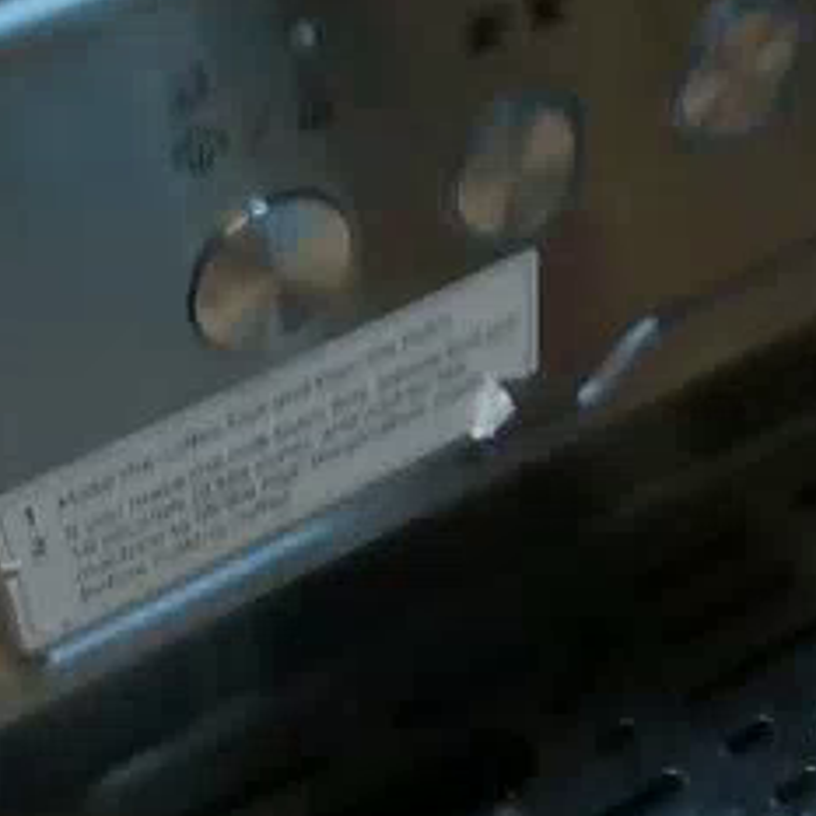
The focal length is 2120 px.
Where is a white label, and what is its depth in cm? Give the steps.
Position in the image: (103, 534)
Endpoints: (5, 580), (538, 331)
Size in pixels = sqrt((538 - 5)^2 + (580 - 331)^2) = 588 px
Physical size: about 6.7 cm
Depth = focal length * physical size / size in pixels = 2120 * 6.7 / 588 = 24.2 cm
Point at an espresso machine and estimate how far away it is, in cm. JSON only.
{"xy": [281, 257], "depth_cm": 21.5}
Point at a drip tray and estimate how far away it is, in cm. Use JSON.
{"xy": [607, 796], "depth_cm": 43.0}
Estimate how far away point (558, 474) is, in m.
0.464
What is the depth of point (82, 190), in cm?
19.7
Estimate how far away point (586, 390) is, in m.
0.258
